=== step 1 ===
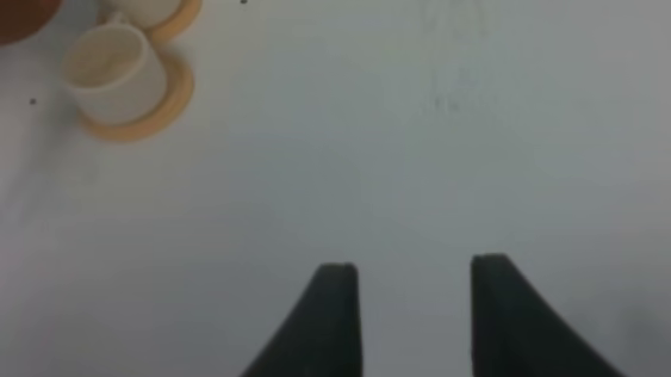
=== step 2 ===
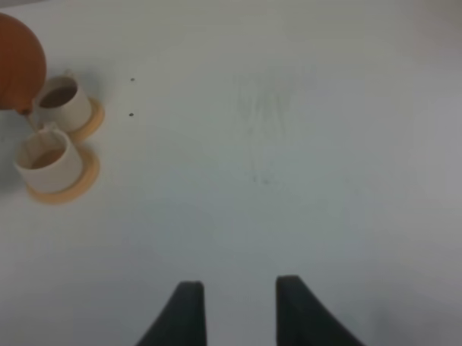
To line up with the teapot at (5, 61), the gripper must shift left.
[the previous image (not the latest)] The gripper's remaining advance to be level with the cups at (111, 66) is 0.366 metres.
